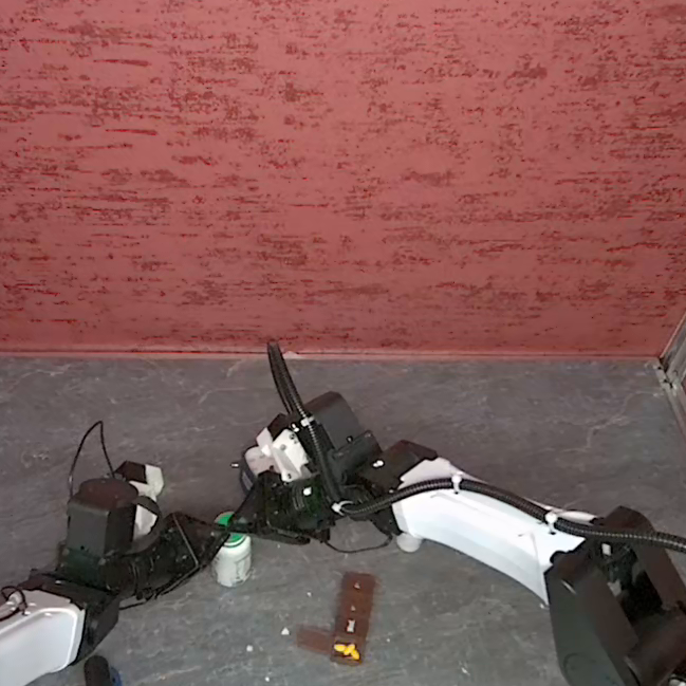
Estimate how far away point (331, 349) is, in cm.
126.7
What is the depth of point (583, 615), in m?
0.526
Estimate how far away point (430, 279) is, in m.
1.140
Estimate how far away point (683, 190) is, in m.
1.032
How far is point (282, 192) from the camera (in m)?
1.024
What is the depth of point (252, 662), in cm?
92.3
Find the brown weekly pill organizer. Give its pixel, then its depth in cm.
(346, 643), 92.6 cm
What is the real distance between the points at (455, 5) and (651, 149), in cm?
33.8
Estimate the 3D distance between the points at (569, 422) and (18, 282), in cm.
86.3
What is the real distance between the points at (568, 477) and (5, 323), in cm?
89.4
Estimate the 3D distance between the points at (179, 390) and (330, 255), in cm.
31.5
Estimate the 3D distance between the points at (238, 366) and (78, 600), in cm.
63.9
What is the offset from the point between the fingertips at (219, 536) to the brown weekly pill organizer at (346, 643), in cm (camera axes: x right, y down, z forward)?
15.3, 13.1, 1.4
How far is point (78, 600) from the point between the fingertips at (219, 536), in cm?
26.9
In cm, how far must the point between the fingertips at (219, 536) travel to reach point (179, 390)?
35.9
